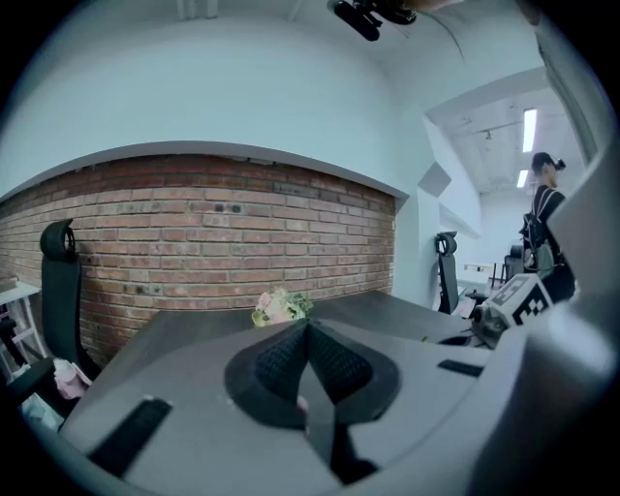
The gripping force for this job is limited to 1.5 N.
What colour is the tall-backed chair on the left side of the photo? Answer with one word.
Black
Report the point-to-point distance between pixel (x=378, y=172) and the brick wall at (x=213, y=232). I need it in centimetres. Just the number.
89.1
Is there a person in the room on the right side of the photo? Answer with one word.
Yes
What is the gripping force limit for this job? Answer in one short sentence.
The gripping force limit is 1.5 N.
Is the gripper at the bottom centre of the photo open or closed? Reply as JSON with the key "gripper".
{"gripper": "closed"}
